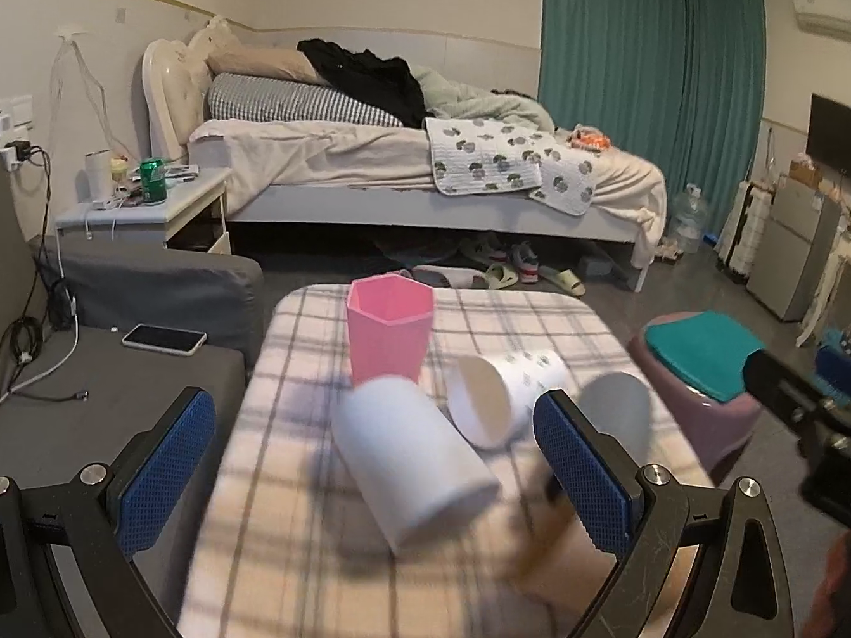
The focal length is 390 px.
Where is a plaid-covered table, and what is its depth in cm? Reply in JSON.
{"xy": [285, 545], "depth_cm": 19.4}
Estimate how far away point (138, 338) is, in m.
0.646
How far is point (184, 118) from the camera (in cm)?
126.9
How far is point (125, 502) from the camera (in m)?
0.057
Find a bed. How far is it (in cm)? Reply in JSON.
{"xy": [419, 163], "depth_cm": 131.6}
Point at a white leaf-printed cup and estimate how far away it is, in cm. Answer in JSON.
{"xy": [507, 392], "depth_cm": 24.1}
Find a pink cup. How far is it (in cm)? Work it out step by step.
Location: (387, 334)
Endpoints: (347, 330), (432, 326)
Span in pixels = √((432 - 347)² + (330 - 326)²) = 85 px
Actual span ≈ 5.9 cm
Distance = focal length · actual span / span in pixels = 390 · 5.9 / 85 = 27.1 cm
